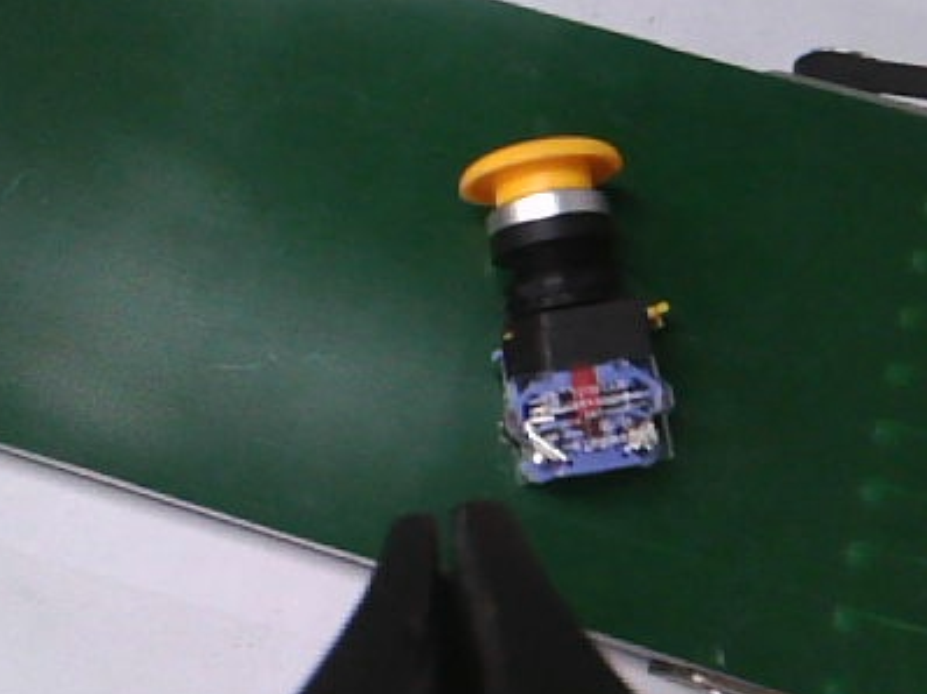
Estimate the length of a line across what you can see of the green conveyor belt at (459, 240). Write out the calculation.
True size ≈ 14.1 cm
Edge pixels: (371, 550), (525, 10)
Apparent size = sqrt((525 - 371)^2 + (550 - 10)^2) = 562 px
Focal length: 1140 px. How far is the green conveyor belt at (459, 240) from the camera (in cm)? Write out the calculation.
Depth = focal length * true size / apparent size = 1140 * 14.1 / 562 = 28.6 cm
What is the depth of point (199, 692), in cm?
31.9
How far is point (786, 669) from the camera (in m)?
0.26
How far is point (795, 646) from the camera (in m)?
0.26
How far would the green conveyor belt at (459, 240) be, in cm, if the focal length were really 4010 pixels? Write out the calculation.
Depth = focal length * true size / apparent size = 4010 * 14.1 / 562 = 100.6 cm
